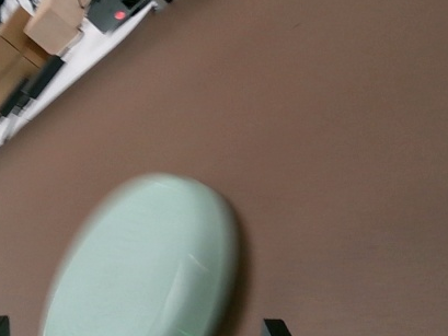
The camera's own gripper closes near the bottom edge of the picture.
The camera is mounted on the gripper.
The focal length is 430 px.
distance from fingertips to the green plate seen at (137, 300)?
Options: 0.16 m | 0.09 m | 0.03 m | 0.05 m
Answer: 0.09 m
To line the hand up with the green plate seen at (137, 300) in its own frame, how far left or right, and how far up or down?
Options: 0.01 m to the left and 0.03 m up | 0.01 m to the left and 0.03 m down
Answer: 0.01 m to the left and 0.03 m down
